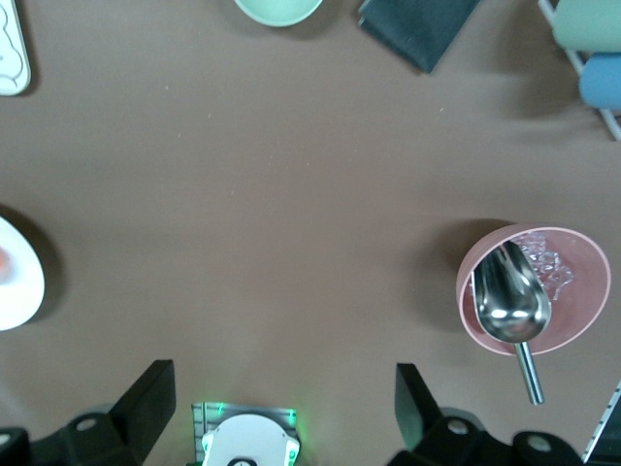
### Which is the far one, the metal scoop at pixel (531, 291) or the surface at (311, 363)?
the surface at (311, 363)

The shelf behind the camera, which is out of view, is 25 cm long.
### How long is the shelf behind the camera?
The shelf behind the camera is 25 cm long.

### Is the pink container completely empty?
No, the pink container is not empty.

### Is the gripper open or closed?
It is open.

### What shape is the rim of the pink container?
The rim of the pink container is round.

